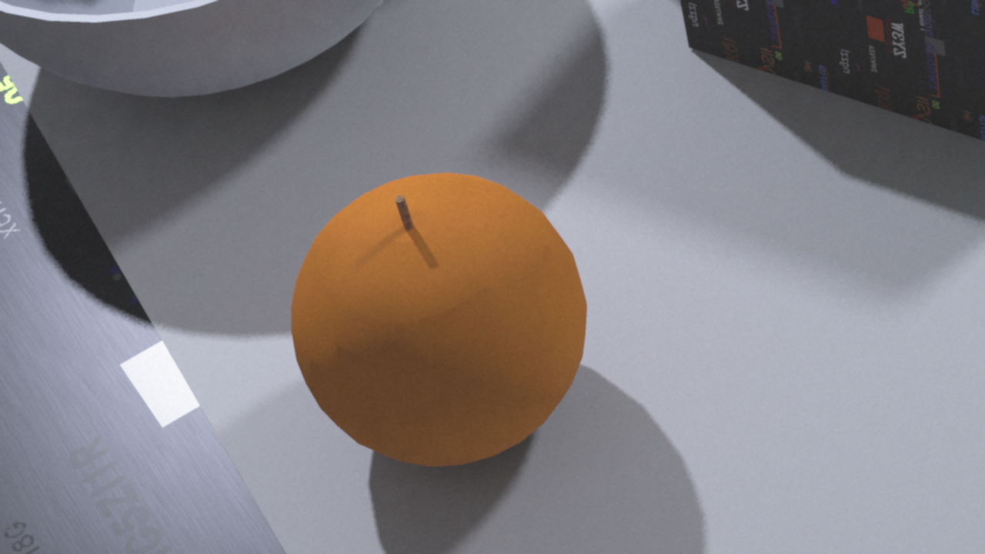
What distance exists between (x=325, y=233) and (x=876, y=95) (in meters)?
0.178

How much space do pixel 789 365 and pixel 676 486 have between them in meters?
0.048

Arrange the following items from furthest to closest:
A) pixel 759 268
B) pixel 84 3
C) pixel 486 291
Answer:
pixel 84 3 → pixel 759 268 → pixel 486 291

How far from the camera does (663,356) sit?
0.648 m

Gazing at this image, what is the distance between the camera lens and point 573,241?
26.91 inches

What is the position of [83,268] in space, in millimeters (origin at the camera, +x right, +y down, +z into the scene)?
(-124, -2, 717)

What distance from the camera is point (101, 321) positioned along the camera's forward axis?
2.298ft

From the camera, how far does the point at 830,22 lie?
679 millimetres

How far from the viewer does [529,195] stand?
0.699 m

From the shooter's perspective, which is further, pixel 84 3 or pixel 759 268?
pixel 84 3

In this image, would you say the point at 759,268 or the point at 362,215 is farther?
the point at 759,268

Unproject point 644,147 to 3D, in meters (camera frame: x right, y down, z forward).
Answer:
(0.045, -0.038, 0.703)

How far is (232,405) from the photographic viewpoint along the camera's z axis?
0.667m

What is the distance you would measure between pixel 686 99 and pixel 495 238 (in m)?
0.137

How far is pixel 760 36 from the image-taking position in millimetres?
703

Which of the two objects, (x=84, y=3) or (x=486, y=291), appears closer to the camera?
(x=486, y=291)

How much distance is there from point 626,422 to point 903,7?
0.140 meters

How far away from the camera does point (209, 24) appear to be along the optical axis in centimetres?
68.3

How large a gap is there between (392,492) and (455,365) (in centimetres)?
6.1

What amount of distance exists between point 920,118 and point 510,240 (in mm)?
153

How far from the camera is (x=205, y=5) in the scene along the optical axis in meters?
0.677

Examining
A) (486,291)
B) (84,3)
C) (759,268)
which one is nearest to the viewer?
(486,291)

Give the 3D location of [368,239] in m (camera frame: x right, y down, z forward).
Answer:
(-0.031, -0.009, 0.600)
